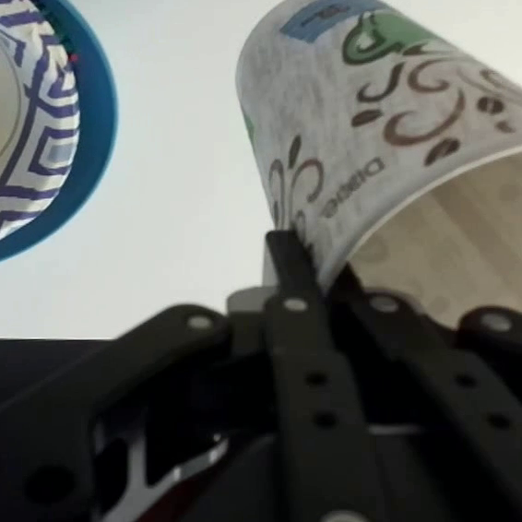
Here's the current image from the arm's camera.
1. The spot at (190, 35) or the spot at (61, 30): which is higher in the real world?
spot at (61, 30)
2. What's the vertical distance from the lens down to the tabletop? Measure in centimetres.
34.1
